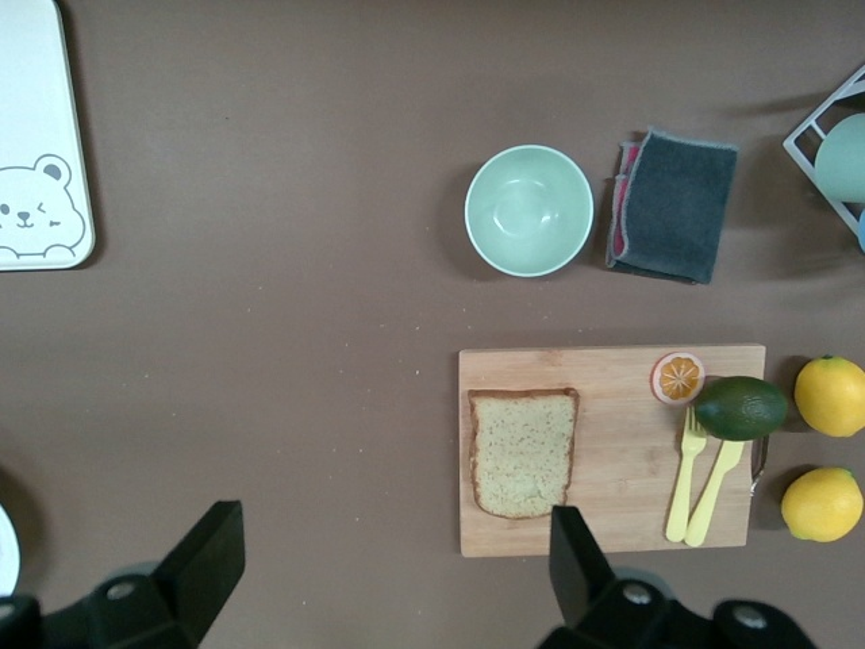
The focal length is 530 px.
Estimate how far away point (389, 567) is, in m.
0.604
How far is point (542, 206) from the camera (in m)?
0.520
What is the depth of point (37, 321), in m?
0.545
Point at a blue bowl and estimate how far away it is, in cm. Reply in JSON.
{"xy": [530, 208], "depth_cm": 52.3}
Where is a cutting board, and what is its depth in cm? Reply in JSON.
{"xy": [629, 433], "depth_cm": 56.9}
